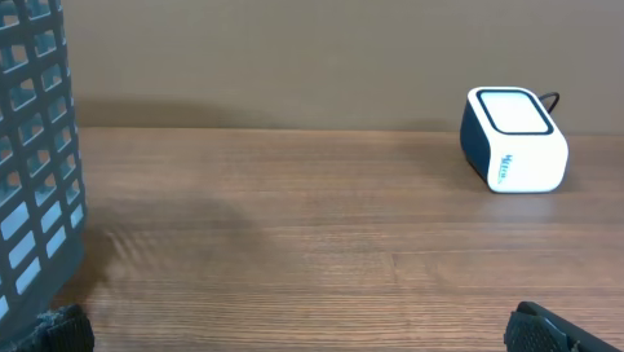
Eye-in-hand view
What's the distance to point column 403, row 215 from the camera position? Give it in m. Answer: 0.436 m
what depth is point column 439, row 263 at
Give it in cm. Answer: 37.4 cm
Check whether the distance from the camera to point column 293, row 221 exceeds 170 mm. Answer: yes
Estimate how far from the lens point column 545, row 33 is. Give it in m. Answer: 0.561 m
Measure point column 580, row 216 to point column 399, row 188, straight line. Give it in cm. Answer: 18.9 cm
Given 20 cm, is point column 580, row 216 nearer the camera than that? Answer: no
